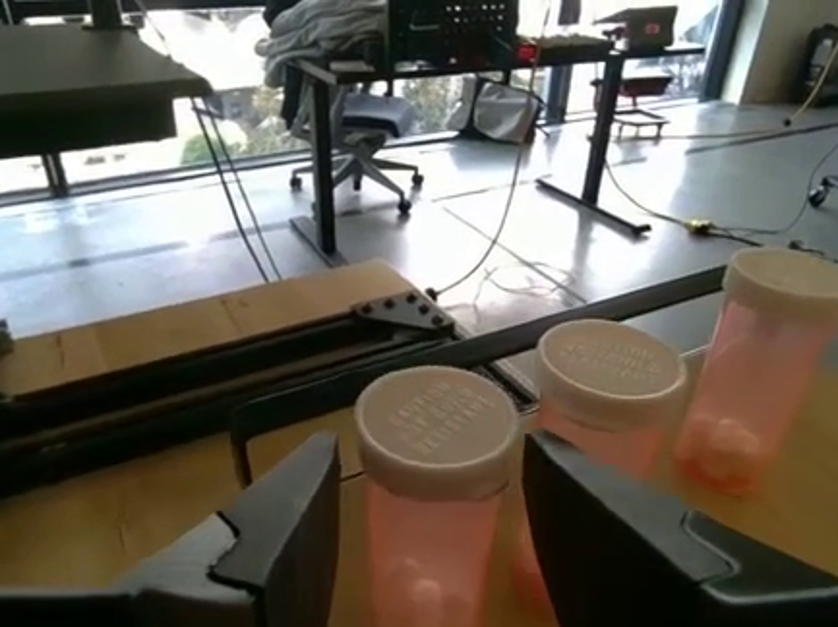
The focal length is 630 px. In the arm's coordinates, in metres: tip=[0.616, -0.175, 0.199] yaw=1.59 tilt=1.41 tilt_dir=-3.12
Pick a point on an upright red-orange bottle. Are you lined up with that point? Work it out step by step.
Upright red-orange bottle: at (426, 533)
Spot straight below the gripper: (443, 457)
Offset right in the image ≈ -0.003 m
Offset up in the image ≈ -0.011 m
Image right, in the arm's axes = (cos(yaw), sin(yaw)) = (cos(1.59), sin(1.59)) = (-0.019, 1.000)
Image up, in the arm's axes = (-sin(yaw), cos(yaw)) = (-1.000, -0.019)
Move = offset right · image right + offset up · image up = -0.003 · (-0.019, 1.000) + (-0.011) · (-1.000, -0.019) = (0.011, -0.003) m
Goal = tip + move = (0.616, -0.175) + (0.011, -0.003) = (0.627, -0.178) m
Distance to move = √(0.011² + (-0.003)²) = 0.011 m
Lined up (within 0.02 m)? 0.011 < 0.02, so yes
